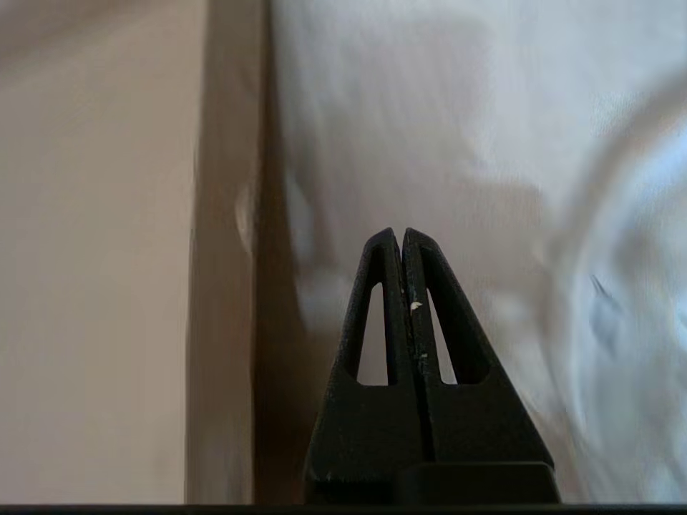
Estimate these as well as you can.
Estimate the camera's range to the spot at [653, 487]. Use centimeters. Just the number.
19.7
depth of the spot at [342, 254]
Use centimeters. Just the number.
22.9
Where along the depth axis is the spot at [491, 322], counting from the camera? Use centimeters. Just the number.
21.0
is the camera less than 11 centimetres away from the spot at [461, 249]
No.
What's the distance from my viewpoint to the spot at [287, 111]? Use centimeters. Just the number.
22.5
